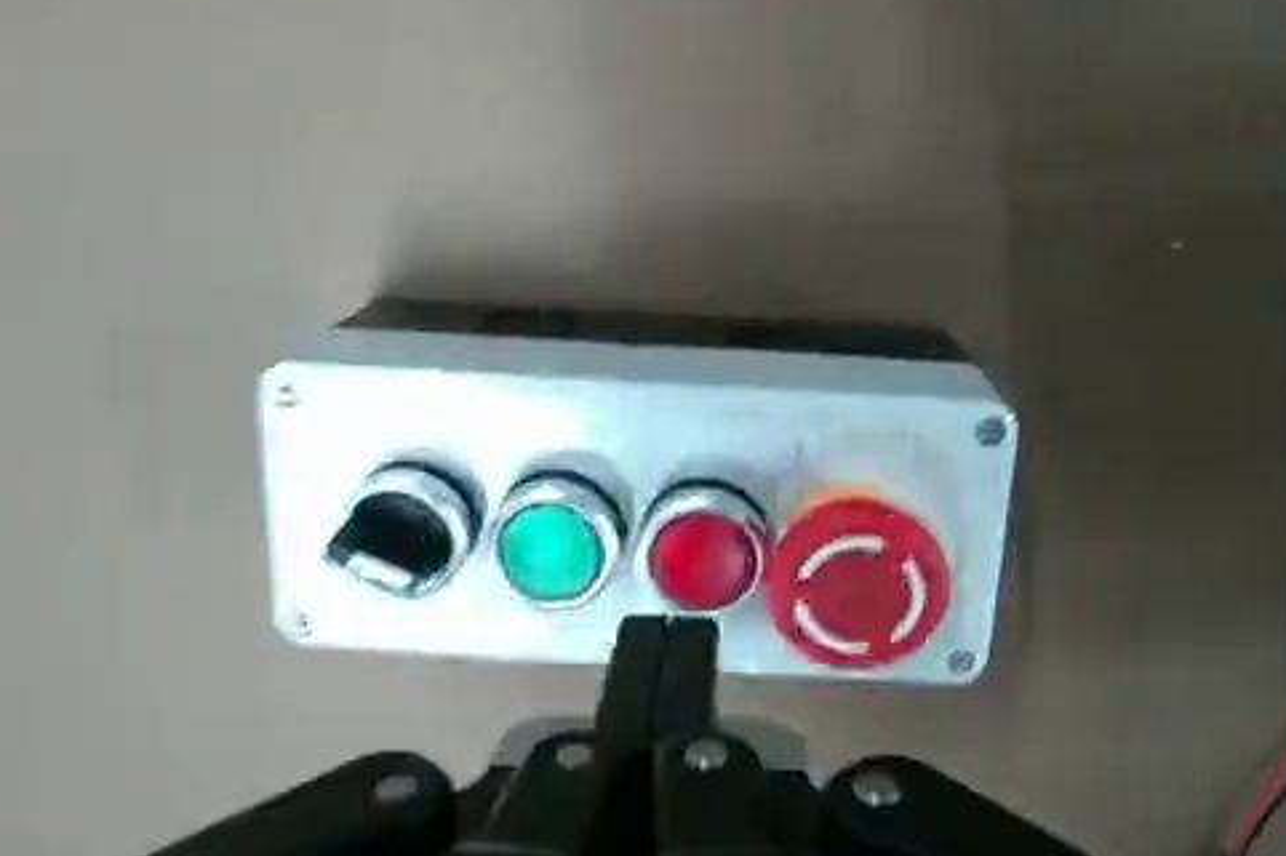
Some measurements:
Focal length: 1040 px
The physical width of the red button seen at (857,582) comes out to 3.8 centimeters.
